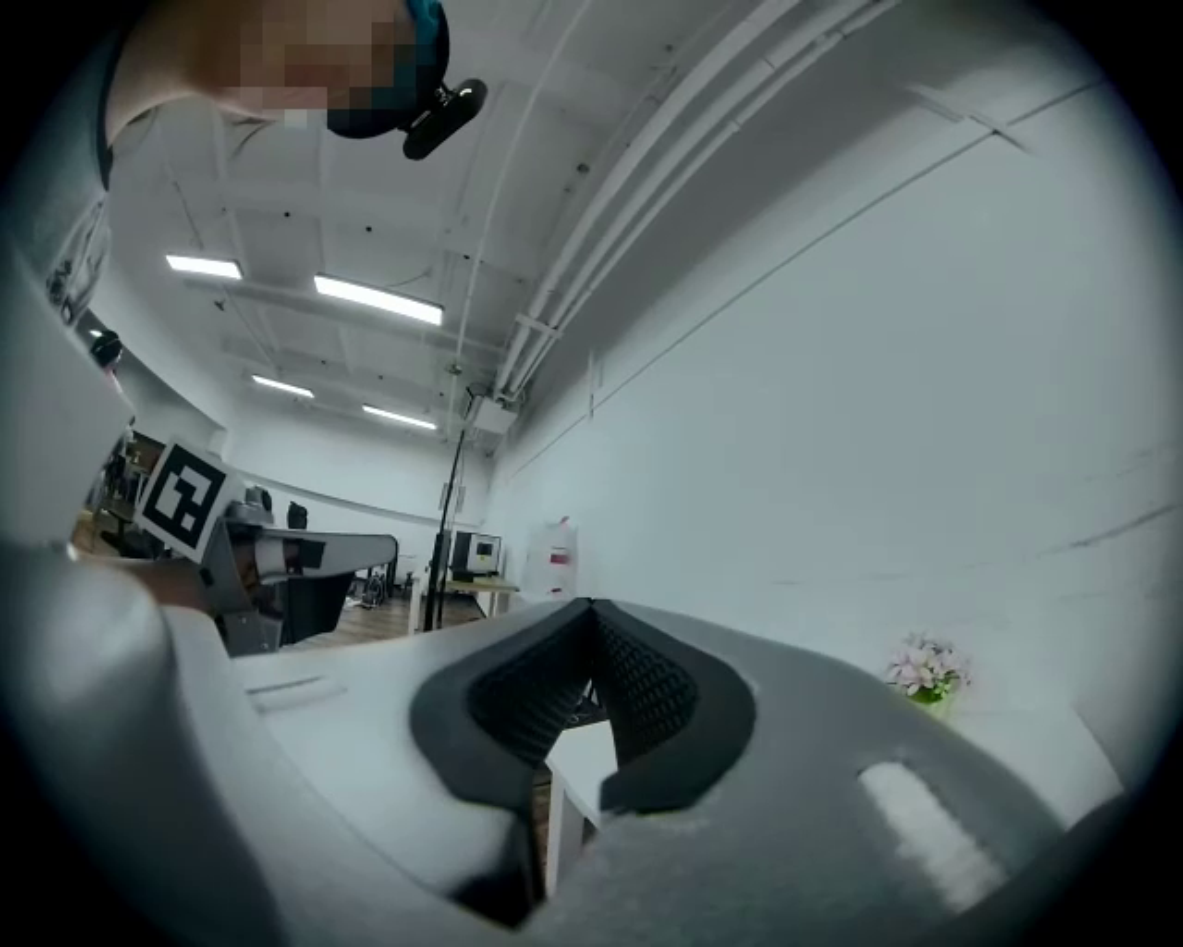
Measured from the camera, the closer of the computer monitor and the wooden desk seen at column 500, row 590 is the wooden desk.
